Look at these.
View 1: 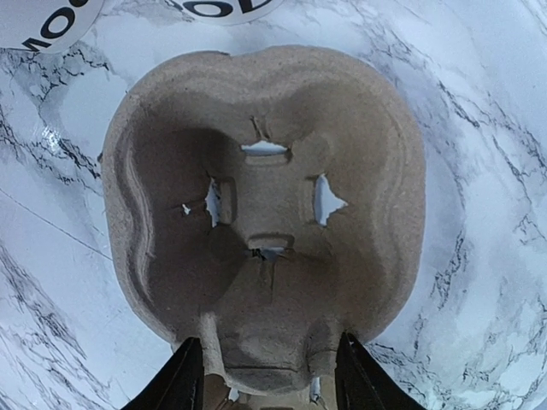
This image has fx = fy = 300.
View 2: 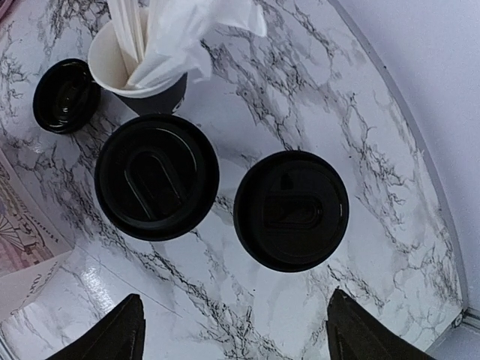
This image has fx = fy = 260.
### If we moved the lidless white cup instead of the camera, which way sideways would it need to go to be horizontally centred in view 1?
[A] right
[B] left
A

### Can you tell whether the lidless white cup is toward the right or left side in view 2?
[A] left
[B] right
A

